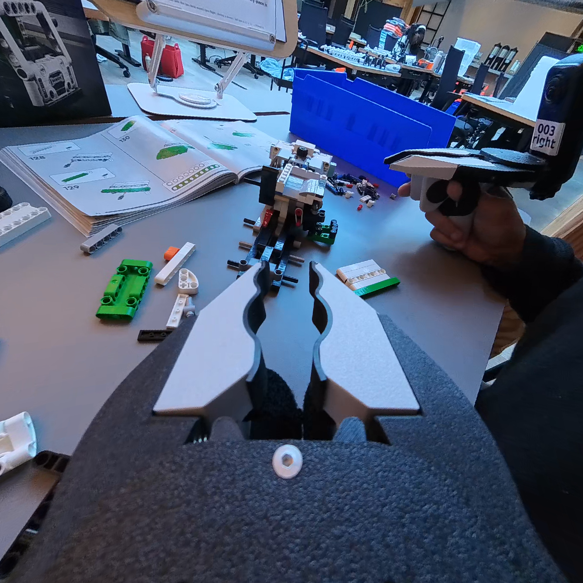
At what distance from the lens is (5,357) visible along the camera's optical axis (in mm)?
149

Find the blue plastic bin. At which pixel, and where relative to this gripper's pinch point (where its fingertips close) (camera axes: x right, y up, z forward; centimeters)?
[362,126], offset (12.6, 27.9, 28.2)

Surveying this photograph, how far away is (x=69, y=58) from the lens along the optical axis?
0.320 meters

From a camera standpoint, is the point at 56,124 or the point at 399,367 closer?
the point at 399,367

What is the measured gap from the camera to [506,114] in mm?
2010

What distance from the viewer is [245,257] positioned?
0.760 ft

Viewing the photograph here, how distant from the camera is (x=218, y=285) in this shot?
0.221 m

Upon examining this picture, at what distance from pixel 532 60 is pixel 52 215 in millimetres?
6330

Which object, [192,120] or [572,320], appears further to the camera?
[192,120]

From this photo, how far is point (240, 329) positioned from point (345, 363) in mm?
38

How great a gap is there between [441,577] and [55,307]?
239 mm

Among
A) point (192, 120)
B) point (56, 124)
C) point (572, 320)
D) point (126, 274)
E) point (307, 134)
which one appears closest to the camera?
point (126, 274)

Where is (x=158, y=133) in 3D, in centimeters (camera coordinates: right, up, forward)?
(-18.4, 21.9, 33.9)

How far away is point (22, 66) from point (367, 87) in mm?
599

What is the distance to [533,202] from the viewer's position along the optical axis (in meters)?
3.081

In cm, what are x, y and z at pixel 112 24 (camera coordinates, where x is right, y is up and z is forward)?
(-184.8, 276.0, 252.5)

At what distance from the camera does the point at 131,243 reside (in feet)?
0.754

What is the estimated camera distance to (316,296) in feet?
0.349
